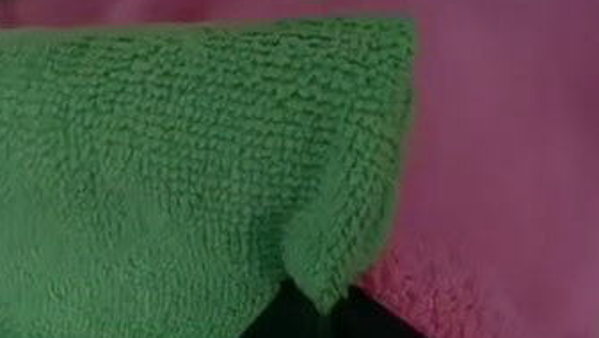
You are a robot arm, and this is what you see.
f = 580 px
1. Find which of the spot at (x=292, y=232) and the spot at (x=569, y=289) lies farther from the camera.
spot at (x=569, y=289)
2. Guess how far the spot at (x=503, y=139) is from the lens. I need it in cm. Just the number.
14.8
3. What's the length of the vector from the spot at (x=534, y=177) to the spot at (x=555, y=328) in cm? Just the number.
3.8
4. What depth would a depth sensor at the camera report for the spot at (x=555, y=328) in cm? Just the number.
14.4
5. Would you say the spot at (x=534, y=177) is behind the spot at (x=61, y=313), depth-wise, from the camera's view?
yes
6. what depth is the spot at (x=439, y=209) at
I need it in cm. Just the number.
14.2
